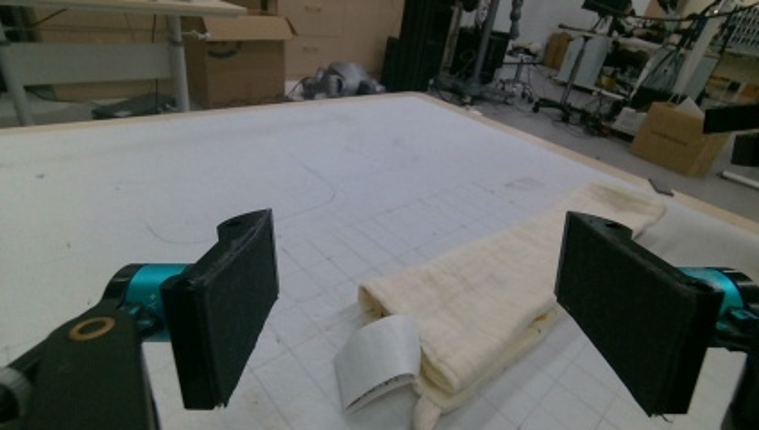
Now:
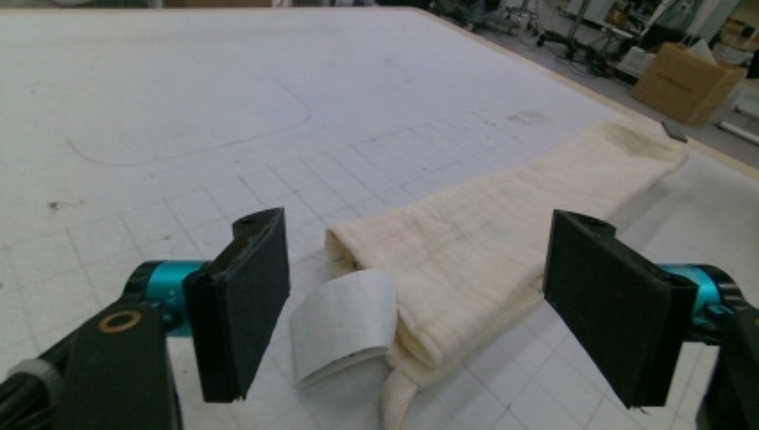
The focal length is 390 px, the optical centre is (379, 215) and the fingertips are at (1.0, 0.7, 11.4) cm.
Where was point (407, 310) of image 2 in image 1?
[428, 347]
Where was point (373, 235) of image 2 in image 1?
[396, 289]
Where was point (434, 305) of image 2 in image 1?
[450, 342]
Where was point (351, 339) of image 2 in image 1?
[386, 369]
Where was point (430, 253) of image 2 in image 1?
[444, 302]
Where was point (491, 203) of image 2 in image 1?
[492, 259]
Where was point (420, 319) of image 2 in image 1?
[439, 353]
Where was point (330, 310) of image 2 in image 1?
[367, 348]
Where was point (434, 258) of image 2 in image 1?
[447, 306]
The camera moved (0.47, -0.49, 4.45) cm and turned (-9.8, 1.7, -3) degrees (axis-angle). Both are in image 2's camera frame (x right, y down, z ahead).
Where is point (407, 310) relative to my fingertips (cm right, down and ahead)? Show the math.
In image 1: (428, 347)
Lens distortion: small
With the camera's turn undone = (428, 347) rotated by (9.8, -1.7, 3) degrees = (410, 278)
Parallax in y = 278 - 310 = -32 px
Pixels from centre = 278 - 215 = 63 px
Depth = (focal length * move down - pixels from centre * move ahead) / parallax = (390 * (-0.49) - 63 * 4.45) / (-32) = (-191.1 - 280.35) / (-32) = -471.45 / (-32) = 14.7 cm
Right of the camera = (x - centre x) * depth / focal length = (407 - 379) * 14.7 / 390 = 1.1 cm
Down from the camera = (y - centre y) * depth / focal length = (310 - 215) * 14.7 / 390 = 3.6 cm
Offset = (right, down, depth) - fingertips = (1.1, 3.6, 14.7) - (1.0, 0.7, 11.4) = (0.1, 2.9, 3.3) cm
Between the fingers? no
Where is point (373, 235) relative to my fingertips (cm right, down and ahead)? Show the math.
In image 1: (396, 289)
Lens distortion: small
With the camera's turn undone = (396, 289) rotated by (9.8, -1.7, 3) degrees = (382, 222)
Parallax in y = 222 - 235 = -13 px
Pixels from centre = 222 - 215 = 7 px
Depth = (focal length * move down - pixels from centre * move ahead) / parallax = (390 * (-0.49) - 7 * 4.45) / (-13) = (-191.1 - 31.15) / (-13) = -222.25 / (-13) = 17.1 cm
Right of the camera = (x - centre x) * depth / focal length = (373 - 379) * 17.1 / 390 = -0.3 cm
Down from the camera = (y - centre y) * depth / focal length = (235 - 215) * 17.1 / 390 = 0.9 cm
Offset = (right, down, depth) - fingertips = (-0.3, 0.9, 17.1) - (1.0, 0.7, 11.4) = (-1.3, 0.2, 5.7) cm
Between the fingers? no
